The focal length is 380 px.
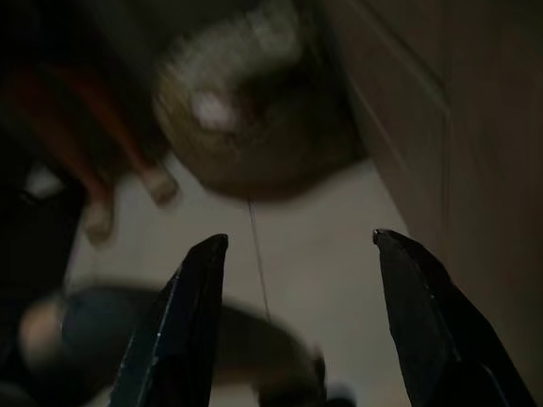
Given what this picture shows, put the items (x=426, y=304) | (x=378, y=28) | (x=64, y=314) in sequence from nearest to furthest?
(x=426, y=304) < (x=64, y=314) < (x=378, y=28)

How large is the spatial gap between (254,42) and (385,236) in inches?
38.07

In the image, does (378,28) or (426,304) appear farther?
(378,28)

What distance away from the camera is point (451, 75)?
352 millimetres

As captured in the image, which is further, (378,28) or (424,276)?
(378,28)

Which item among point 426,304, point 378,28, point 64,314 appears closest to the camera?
point 426,304

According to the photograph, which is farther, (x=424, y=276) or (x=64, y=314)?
(x=64, y=314)

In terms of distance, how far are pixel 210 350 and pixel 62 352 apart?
24.7cm

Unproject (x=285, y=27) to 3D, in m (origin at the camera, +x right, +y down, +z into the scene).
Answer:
(0.037, -0.461, 0.972)

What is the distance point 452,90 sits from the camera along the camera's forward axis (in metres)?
0.362

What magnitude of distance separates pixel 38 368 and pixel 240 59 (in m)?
0.829

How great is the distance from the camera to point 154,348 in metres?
0.069

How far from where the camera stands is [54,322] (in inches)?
11.14

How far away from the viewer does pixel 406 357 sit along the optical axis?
0.090 m

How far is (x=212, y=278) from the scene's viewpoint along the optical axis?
0.089 m

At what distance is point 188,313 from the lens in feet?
0.247

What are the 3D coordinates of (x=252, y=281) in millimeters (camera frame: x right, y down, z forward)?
(-46, 187, 932)

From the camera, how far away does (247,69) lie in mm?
932

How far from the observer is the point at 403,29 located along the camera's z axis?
43.2 cm

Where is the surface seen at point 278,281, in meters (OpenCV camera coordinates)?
(0.018, 0.181, 0.903)

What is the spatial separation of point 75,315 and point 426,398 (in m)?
0.270

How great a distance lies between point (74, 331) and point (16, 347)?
0.147 ft

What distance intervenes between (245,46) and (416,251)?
98.7 centimetres
